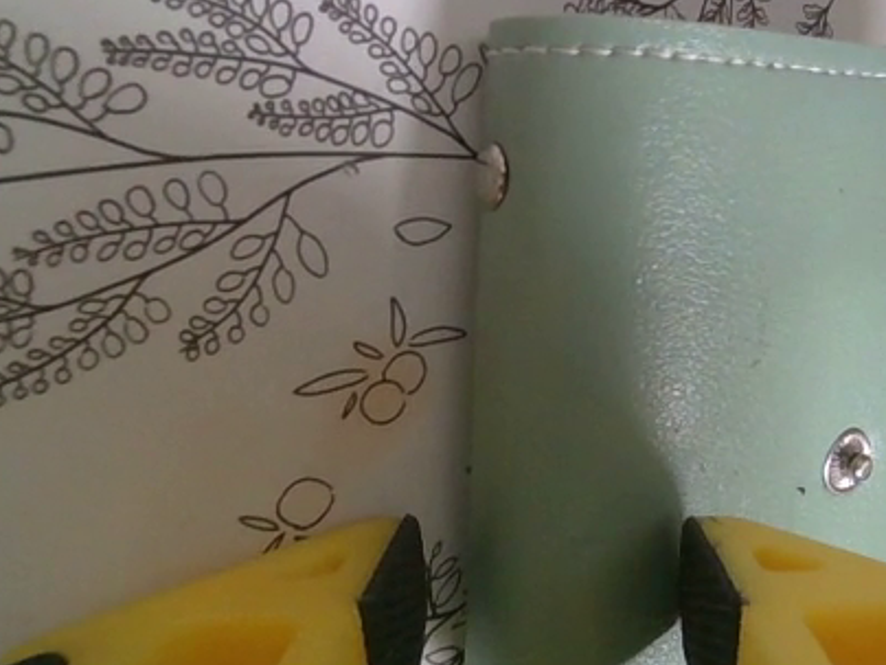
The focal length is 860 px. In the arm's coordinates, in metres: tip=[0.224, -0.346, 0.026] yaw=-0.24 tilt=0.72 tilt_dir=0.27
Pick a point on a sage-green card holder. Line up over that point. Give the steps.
Sage-green card holder: pixel (727, 246)
Where the gripper would land: (552, 555)
Gap right in the image ~ 0.014 m
Gap up in the image ~ 0.033 m
Image right, in the arm's axes = (cos(yaw), sin(yaw)) = (cos(-0.24), sin(-0.24)) = (0.971, -0.238)
Image up, in the arm's axes = (-sin(yaw), cos(yaw)) = (0.238, 0.971)
Move = gap right * image right + gap up * image up = 0.014 * (0.971, -0.238) + 0.033 * (0.238, 0.971) = (0.021, 0.029) m
Goal = tip + move = (0.224, -0.346) + (0.021, 0.029) = (0.245, -0.317) m
Distance to move = sqrt(0.021**2 + 0.029**2) = 0.036 m
Lined up before the move (within 0.02 m)? 0.036 >= 0.02, so no
